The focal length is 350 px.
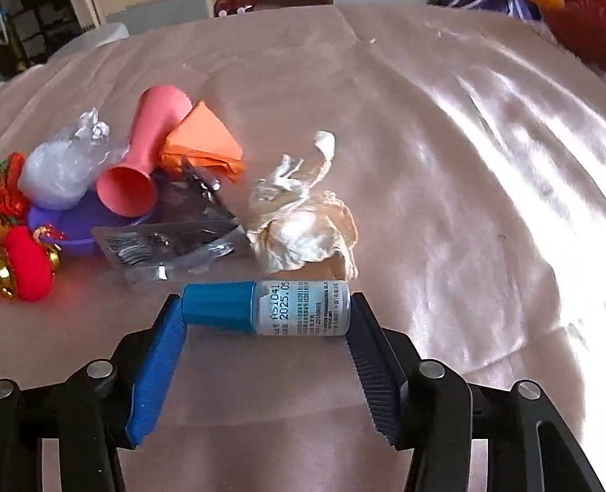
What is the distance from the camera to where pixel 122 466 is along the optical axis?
0.094 metres

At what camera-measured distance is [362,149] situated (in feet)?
0.612

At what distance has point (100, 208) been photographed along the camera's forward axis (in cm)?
14.5

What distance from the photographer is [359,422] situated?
10.5 cm

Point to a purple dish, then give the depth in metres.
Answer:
[75, 221], 0.139 metres

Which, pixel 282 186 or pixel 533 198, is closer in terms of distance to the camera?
pixel 282 186

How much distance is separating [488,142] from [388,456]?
17.7cm

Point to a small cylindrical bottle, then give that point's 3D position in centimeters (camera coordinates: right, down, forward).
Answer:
[266, 308], at (-1.1, 2.0, 11.2)

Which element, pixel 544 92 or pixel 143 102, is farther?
pixel 544 92

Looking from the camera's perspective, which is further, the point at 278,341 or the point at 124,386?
the point at 278,341

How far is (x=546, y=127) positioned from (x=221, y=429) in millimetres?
262

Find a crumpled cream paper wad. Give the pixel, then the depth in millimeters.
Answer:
(301,224), 129 millimeters

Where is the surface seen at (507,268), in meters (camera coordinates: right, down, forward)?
(0.090, 0.012, 0.135)

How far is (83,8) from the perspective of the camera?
3.238 ft

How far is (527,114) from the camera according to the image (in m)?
0.204

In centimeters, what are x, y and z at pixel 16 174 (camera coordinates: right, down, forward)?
(-15.7, -3.7, 14.4)

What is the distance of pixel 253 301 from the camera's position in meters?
0.113

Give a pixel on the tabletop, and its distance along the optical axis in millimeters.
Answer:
(463, 161), 176 millimeters

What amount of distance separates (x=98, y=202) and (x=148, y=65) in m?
0.220

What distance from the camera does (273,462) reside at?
0.322 feet

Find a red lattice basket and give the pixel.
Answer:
(603,7)

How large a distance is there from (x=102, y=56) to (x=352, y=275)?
410 millimetres

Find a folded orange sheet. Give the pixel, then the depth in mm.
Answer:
(203, 144), 157 mm
